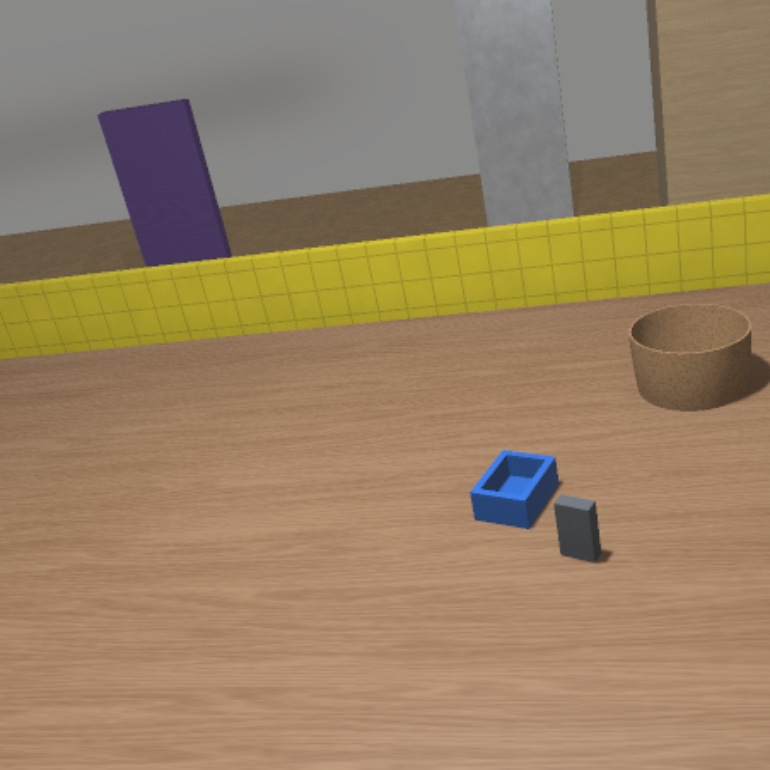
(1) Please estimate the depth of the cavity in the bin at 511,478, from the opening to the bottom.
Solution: Approx. 1.0 inches
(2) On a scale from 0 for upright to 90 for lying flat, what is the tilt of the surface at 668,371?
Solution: Approx. 3 deg
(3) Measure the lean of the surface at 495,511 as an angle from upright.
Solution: Approx. 0 deg
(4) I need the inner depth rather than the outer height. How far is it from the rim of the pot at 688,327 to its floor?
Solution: Approx. 2.6 inches
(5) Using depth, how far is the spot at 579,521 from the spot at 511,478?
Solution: Approx. 5.8 inches
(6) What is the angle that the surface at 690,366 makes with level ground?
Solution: Approx. 88 deg
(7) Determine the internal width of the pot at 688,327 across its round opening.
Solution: Approx. 4.9 inches
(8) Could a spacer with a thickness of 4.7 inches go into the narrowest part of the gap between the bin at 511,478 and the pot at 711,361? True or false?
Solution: True
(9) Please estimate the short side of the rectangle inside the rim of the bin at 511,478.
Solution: Approx. 1.6 inches
